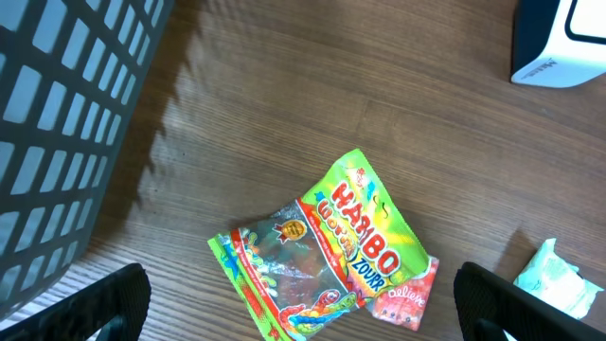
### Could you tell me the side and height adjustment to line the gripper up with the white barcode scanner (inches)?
right by 9.8, up by 2.7

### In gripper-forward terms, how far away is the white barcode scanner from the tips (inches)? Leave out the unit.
10.1

